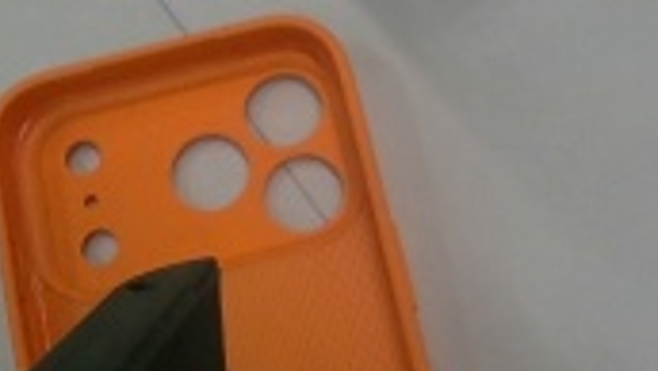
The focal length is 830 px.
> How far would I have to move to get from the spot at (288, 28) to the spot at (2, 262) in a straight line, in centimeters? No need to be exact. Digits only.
7
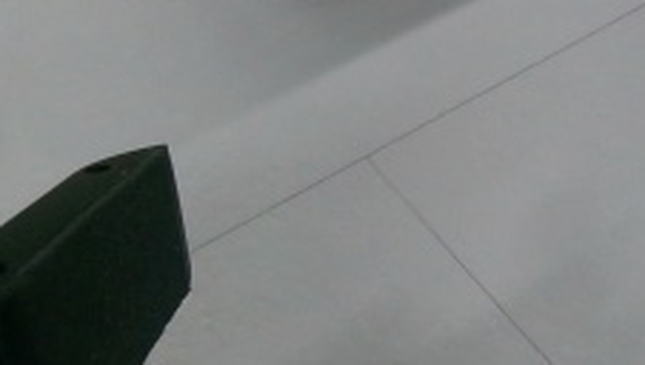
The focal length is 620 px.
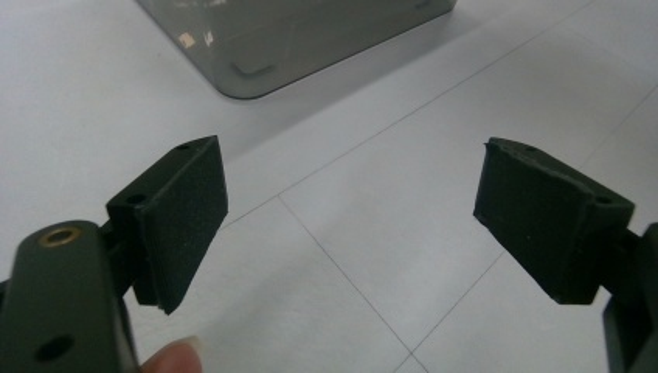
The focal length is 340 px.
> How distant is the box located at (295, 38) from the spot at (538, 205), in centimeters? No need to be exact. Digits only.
16
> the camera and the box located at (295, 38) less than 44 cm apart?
Yes
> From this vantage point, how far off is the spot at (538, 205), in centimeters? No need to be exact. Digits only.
8
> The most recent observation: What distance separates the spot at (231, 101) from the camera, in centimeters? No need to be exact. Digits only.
20
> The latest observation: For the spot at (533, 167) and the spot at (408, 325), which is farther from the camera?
spot at (408, 325)
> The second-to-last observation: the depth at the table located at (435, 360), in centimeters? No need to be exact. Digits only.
13
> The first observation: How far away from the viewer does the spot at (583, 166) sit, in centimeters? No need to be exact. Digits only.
17
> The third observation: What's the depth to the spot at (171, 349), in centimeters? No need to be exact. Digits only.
13
